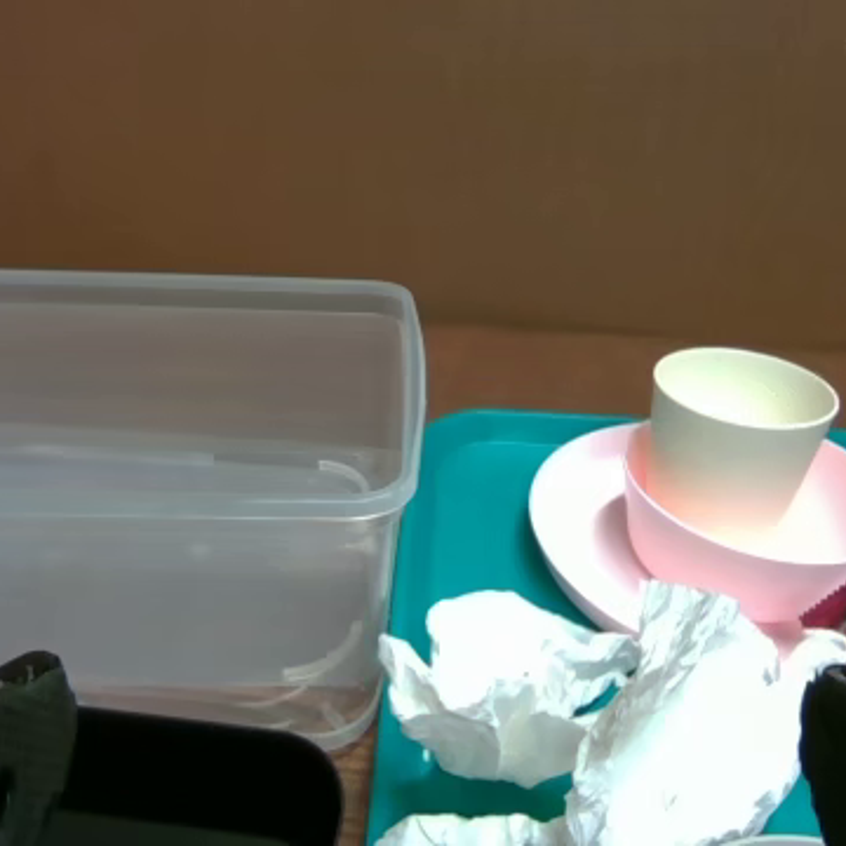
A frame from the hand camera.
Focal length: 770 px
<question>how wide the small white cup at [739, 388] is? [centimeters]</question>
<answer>6.7 cm</answer>
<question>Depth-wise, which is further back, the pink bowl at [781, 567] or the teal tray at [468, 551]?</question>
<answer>The teal tray</answer>
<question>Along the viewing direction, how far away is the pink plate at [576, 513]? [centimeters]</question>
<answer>38.8 cm</answer>
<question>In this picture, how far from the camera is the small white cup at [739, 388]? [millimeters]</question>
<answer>354 mm</answer>
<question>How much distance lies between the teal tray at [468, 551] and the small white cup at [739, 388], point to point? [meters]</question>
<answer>0.148 m</answer>
